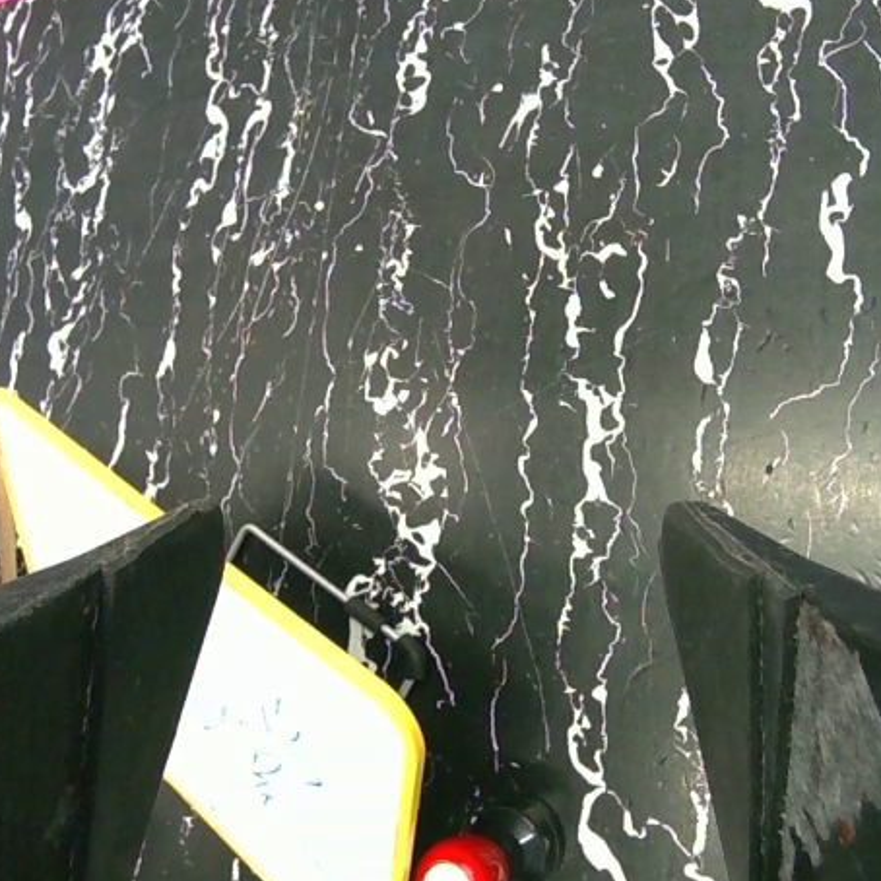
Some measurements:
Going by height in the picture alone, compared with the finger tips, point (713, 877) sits lower.
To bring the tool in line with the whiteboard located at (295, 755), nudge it left.
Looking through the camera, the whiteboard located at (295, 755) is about 12 inches away.
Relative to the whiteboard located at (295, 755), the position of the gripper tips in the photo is higher.
